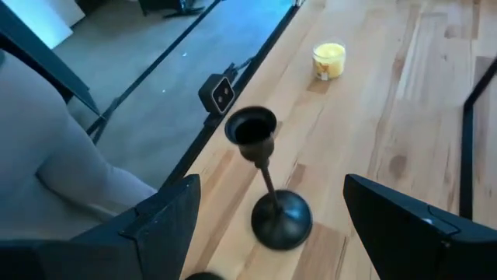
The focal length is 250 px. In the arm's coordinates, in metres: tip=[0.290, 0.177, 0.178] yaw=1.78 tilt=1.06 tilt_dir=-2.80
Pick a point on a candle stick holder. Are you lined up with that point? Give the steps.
Candle stick holder: pixel (282, 216)
Spot straight below the gripper: (307, 275)
Error right in the picture ~ -0.018 m
Error up in the picture ~ 0.053 m
Picture right, in the arm's axes = (cos(yaw), sin(yaw)) = (cos(1.78), sin(1.78)) = (-0.208, 0.978)
Picture up, in the arm's axes = (-sin(yaw), cos(yaw)) = (-0.978, -0.208)
Move = error right * picture right + error up * picture up = -0.018 * (-0.208, 0.978) + 0.053 * (-0.978, -0.208) = (-0.048, -0.029) m
New position = tip + move = (0.290, 0.177) + (-0.048, -0.029) = (0.242, 0.148) m
Distance to move = sqrt((-0.048)**2 + (-0.029)**2) = 0.056 m
Lined up (within 0.02 m)? 0.056 >= 0.02, so no
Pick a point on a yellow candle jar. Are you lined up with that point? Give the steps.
Yellow candle jar: pixel (328, 57)
Spot straight below the gripper: (307, 275)
Error right in the picture ~ 0.071 m
Error up in the picture ~ 0.281 m
Picture right, in the arm's axes = (cos(yaw), sin(yaw)) = (cos(1.78), sin(1.78)) = (-0.208, 0.978)
Picture up, in the arm's axes = (-sin(yaw), cos(yaw)) = (-0.978, -0.208)
Move = error right * picture right + error up * picture up = 0.071 * (-0.208, 0.978) + 0.281 * (-0.978, -0.208) = (-0.290, 0.011) m
New position = tip + move = (0.290, 0.177) + (-0.290, 0.011) = (0.000, 0.188) m
Distance to move = sqrt((-0.290)**2 + 0.011**2) = 0.290 m
Lined up (within 0.02 m)? 0.290 >= 0.02, so no
